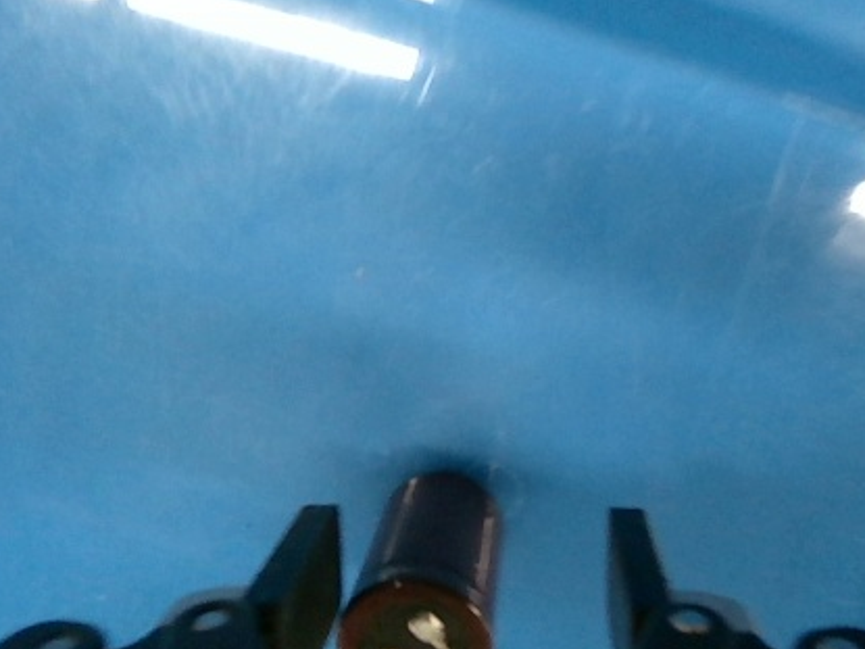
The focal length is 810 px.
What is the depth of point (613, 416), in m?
0.192
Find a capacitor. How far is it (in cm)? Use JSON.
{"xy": [426, 589], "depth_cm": 15.0}
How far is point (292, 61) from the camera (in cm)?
17.6
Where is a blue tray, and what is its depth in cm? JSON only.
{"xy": [576, 178], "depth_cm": 18.0}
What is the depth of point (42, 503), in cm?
19.9
